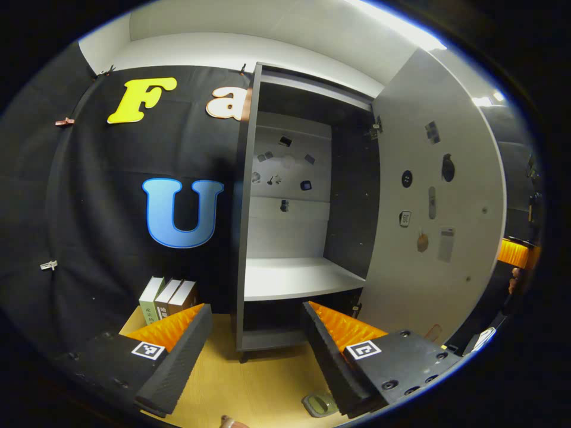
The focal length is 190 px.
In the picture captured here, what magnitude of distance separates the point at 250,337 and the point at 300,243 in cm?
43.4

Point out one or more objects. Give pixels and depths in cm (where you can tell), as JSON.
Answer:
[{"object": "grey cabinet", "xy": [257, 196], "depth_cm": 66.4}, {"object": "wooden table", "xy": [257, 386]}]

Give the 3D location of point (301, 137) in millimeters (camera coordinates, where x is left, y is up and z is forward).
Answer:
(-72, 344, 704)

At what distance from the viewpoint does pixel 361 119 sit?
541 mm

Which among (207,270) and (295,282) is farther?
(207,270)

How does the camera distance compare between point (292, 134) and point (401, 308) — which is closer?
point (401, 308)

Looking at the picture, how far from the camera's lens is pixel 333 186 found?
2.405 ft

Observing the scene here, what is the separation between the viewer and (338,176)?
703mm

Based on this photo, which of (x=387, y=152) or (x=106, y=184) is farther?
(x=106, y=184)

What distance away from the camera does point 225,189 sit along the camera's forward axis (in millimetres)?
730

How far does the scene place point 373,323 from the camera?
0.413 meters

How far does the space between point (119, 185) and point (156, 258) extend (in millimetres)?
388

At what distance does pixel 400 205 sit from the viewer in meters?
0.409

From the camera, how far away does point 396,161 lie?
1.365ft

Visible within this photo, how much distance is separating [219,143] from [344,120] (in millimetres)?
510

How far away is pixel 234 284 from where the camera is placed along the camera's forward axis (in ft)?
1.302

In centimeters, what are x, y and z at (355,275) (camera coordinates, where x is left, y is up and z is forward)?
(-23.0, -21.7, 54.9)

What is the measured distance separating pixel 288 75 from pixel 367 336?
593 millimetres
